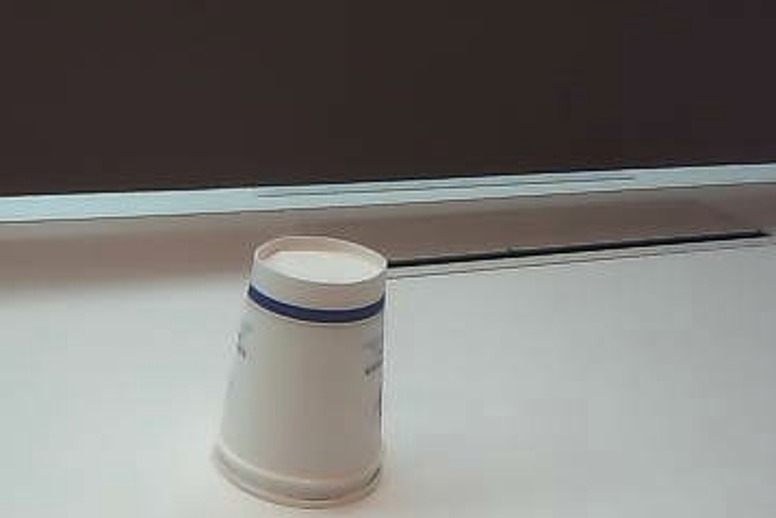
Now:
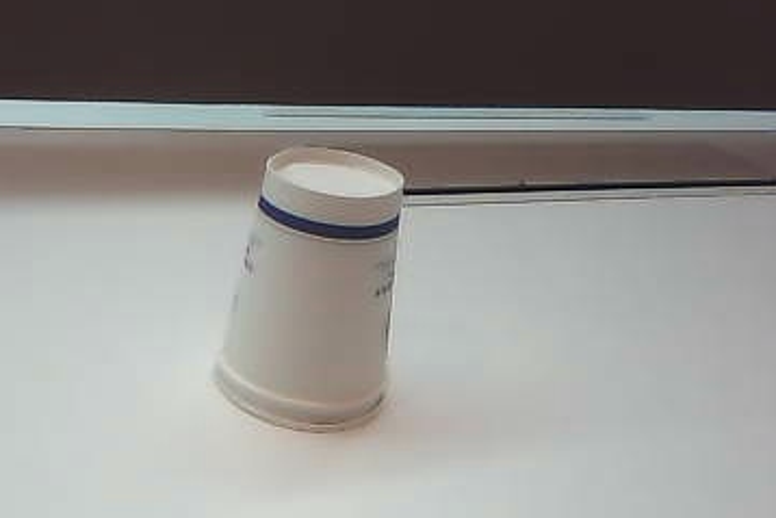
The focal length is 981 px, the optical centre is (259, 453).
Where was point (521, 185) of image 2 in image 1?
[508, 251]
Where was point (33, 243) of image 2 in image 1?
[34, 335]
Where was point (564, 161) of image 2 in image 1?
[549, 225]
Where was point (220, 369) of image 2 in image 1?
[219, 451]
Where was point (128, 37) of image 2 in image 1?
[120, 132]
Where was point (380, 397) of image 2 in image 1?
[377, 470]
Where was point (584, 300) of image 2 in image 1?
[574, 362]
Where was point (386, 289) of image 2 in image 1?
[376, 367]
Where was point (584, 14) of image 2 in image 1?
[559, 84]
